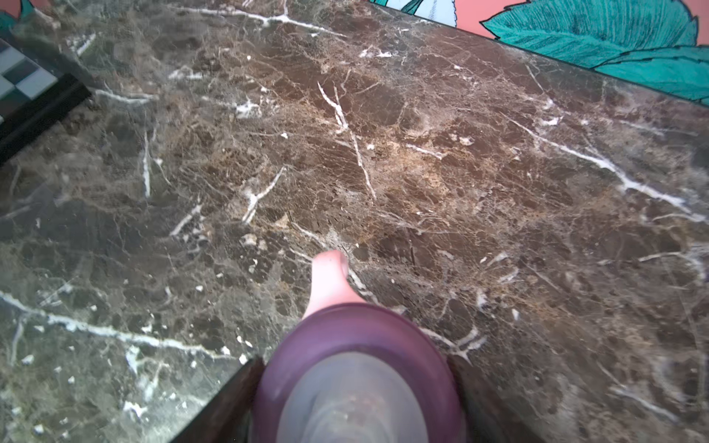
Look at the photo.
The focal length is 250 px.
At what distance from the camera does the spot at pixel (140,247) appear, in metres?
0.243 m

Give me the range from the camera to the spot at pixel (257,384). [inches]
3.4 in

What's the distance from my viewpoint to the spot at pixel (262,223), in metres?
0.250 m

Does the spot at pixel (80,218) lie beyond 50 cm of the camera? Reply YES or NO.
NO

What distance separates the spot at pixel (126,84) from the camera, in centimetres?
31.7 cm

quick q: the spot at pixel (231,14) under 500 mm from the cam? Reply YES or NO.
YES

